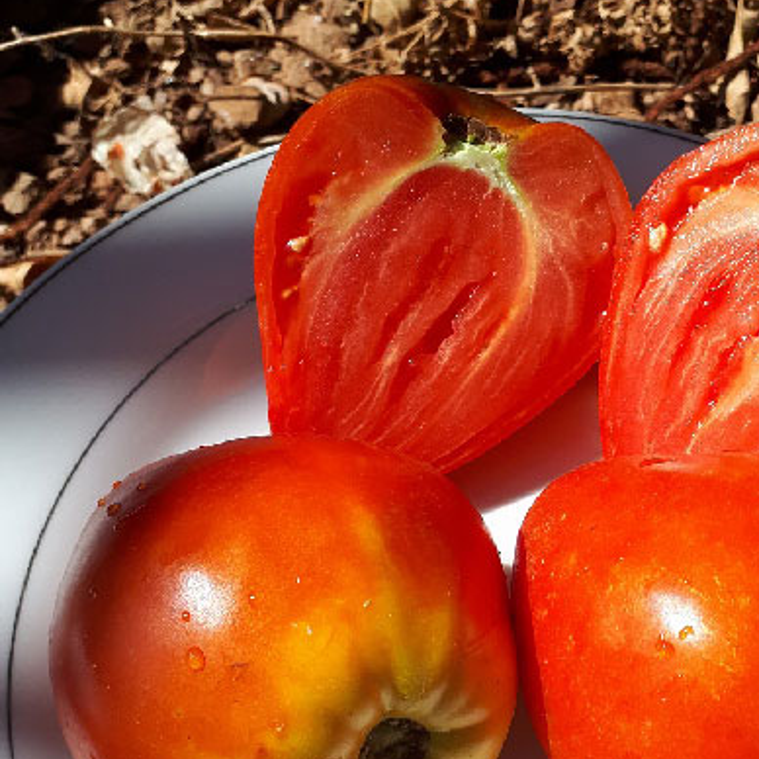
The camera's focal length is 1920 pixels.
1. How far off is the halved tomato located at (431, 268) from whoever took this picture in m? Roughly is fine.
0.36
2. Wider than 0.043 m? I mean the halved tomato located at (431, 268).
Yes
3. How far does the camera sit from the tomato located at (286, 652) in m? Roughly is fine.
0.29
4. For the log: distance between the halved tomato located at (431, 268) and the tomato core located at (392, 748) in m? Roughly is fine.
0.10
